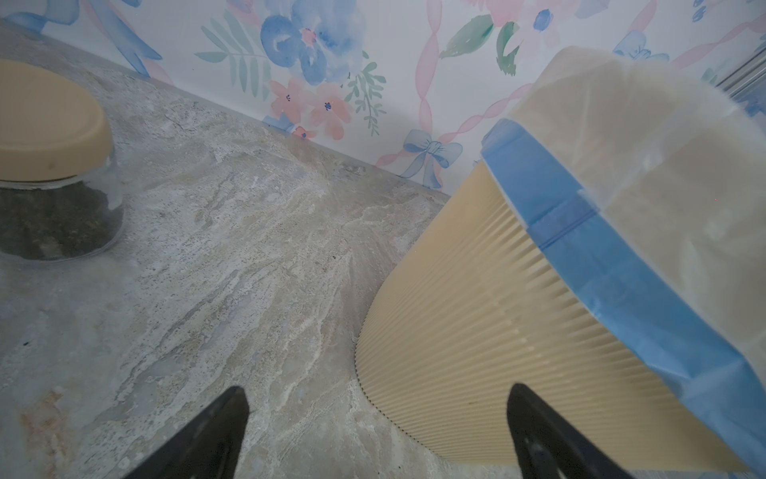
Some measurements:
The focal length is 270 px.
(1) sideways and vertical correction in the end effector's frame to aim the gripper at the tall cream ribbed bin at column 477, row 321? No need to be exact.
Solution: Go 6 centimeters right and 3 centimeters down.
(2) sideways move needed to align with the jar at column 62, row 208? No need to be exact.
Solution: 22 centimeters left, roughly.
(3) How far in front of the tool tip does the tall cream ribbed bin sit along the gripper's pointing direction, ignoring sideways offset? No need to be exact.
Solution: It's 7 centimeters.
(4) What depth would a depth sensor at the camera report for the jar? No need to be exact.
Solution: That's 18 centimeters.
